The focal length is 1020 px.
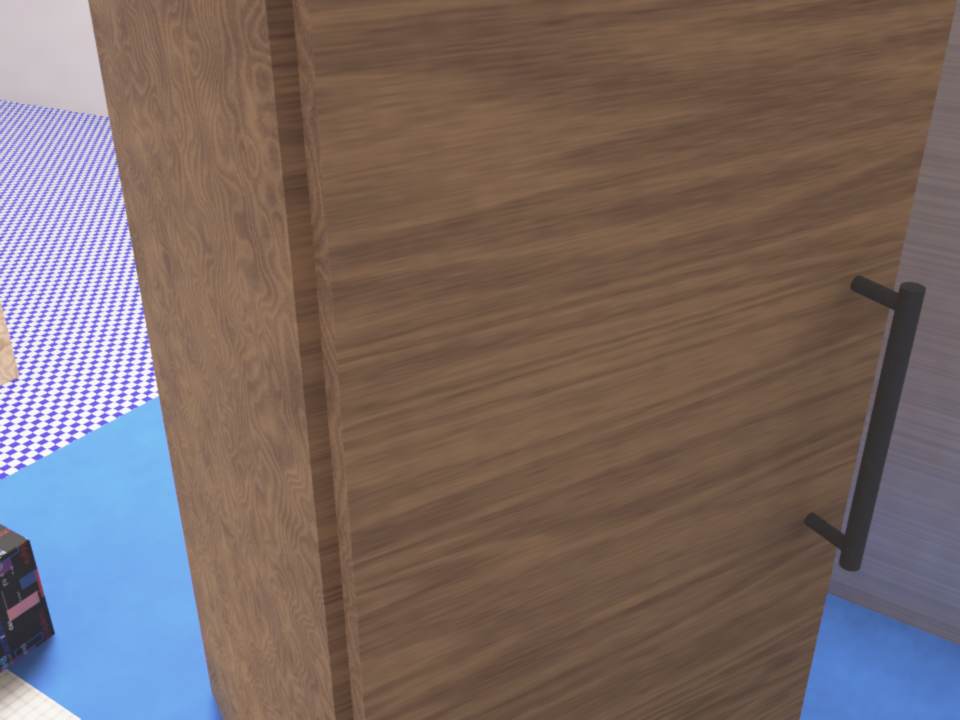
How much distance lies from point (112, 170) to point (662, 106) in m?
3.763

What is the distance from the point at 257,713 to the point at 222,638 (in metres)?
0.066

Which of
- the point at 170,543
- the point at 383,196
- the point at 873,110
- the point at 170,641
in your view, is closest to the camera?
the point at 383,196

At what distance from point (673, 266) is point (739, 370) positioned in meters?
0.077

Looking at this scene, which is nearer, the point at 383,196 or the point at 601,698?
the point at 383,196

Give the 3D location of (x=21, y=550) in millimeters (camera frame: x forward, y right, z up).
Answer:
(780, -352, -146)

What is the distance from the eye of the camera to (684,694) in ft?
1.837

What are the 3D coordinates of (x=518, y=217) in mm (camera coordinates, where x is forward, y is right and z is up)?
(363, 14, 51)

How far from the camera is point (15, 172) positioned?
3775mm

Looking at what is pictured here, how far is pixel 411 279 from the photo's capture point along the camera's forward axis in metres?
0.351

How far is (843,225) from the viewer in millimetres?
458

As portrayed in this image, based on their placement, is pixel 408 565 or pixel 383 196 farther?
pixel 408 565

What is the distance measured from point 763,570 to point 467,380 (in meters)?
0.251

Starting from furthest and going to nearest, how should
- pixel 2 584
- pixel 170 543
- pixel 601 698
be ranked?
pixel 170 543
pixel 2 584
pixel 601 698

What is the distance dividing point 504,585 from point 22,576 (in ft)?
1.662

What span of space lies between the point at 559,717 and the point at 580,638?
0.049 meters

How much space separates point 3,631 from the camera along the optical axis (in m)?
0.786

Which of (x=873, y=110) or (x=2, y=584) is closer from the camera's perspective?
(x=873, y=110)

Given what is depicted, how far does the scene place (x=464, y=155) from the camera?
1.116 feet

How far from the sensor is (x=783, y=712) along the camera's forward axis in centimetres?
62.9

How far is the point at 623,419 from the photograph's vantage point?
17.22 inches

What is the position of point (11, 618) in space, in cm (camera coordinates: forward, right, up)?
(78.9, -36.4, -20.1)

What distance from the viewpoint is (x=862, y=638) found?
829 mm
